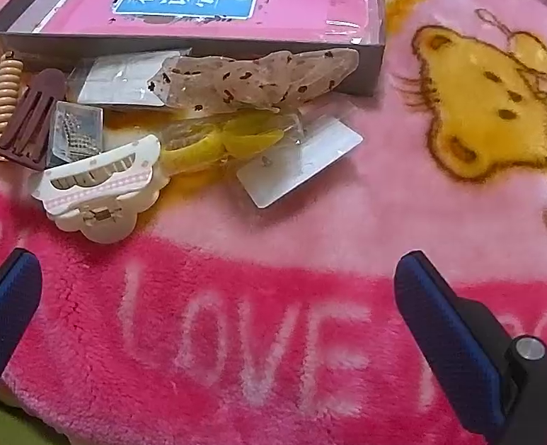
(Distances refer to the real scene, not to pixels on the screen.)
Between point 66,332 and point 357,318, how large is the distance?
0.460ft

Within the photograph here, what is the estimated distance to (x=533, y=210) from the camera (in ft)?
0.708

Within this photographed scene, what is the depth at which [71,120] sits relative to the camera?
236 millimetres

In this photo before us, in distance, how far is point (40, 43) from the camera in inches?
10.43

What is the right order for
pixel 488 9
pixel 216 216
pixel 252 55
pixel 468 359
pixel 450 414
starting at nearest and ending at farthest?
pixel 468 359 < pixel 450 414 < pixel 216 216 < pixel 252 55 < pixel 488 9

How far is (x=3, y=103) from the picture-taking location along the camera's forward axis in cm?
23.9

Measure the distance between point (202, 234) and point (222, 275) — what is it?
1.02 inches

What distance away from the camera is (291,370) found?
0.189 metres

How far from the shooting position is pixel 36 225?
223 mm

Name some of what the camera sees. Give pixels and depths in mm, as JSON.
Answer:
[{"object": "shallow grey box", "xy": [371, 65], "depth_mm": 251}, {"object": "brown clip", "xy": [32, 118], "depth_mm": 239}]

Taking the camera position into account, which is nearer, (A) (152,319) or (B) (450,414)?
(B) (450,414)

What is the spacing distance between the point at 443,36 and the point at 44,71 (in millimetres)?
303

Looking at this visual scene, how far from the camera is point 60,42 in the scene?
261 mm

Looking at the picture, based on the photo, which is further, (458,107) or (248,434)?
(458,107)

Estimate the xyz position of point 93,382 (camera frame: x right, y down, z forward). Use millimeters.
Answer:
(-83, 81, 189)

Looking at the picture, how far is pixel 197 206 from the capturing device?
0.759 feet

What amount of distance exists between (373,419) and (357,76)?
0.197m

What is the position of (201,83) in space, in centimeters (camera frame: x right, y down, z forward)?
(-3.7, -7.2, 21.5)
